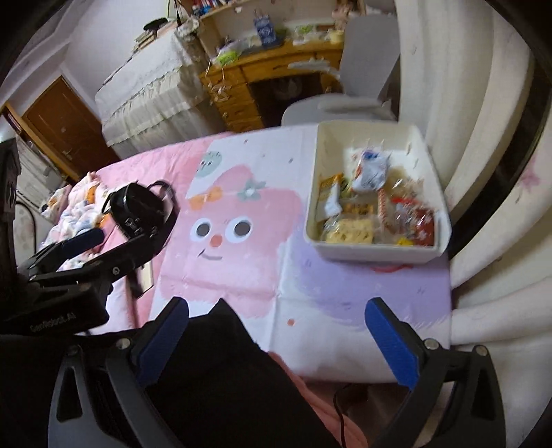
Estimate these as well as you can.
> Determine whether the spot at pixel (139, 170) is positioned at a distance of less than 0.4 meters from the camera.
(a) No
(b) Yes
a
> Work out how far the spot at pixel (415, 183) is from the camera's viewpoint.
(a) 0.205 meters
(b) 0.377 meters
b
> How far does the spot at pixel (292, 131) lie from the point of view of this shot?
(a) 0.596 meters
(b) 0.283 meters
a
> depth of the spot at pixel (402, 330)
(a) 0.051 meters
(b) 0.020 meters
(c) 0.032 meters
(d) 0.080 meters
d
> Looking at this photo, what's the depth of the spot at pixel (371, 260)?
(a) 0.503 meters
(b) 0.242 meters
(c) 0.725 meters
(d) 0.349 meters
d
> Who is nearer to the camera, the spot at pixel (441, 198) or the spot at pixel (135, 317)?
(a) the spot at pixel (135, 317)
(b) the spot at pixel (441, 198)
b
> Please give distance of the spot at pixel (415, 183) from the spot at pixel (402, 330).
(a) 0.415 meters
(b) 0.882 meters
a
